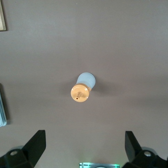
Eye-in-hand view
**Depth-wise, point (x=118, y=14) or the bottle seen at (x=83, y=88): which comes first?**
The bottle seen at (x=83, y=88).

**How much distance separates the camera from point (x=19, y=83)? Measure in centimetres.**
59.2 cm.

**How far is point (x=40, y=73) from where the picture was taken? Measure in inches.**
22.2 in.

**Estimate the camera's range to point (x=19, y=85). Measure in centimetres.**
59.4 cm.

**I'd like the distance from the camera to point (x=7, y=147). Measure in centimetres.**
69.8 cm.

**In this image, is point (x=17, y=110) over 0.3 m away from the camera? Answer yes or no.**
Yes.

